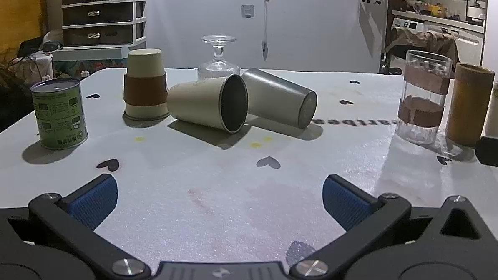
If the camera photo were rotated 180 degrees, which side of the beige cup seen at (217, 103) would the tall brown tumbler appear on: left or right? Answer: left
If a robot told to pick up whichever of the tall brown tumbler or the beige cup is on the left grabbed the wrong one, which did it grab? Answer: the tall brown tumbler
